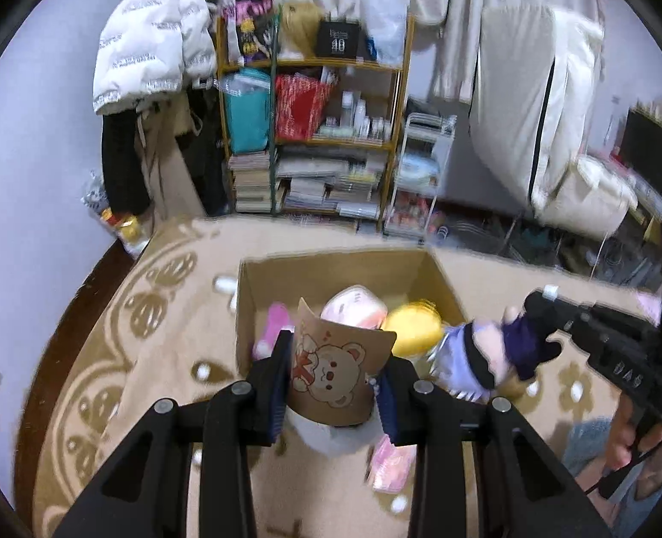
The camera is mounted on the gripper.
Pixel 225,320 sits 35.6 centimeters from the camera.
Pixel 302,482 has a depth from the camera of 22.4 centimeters.
In this image, the depth of pixel 134,342 is roughly 32.6 centimeters.
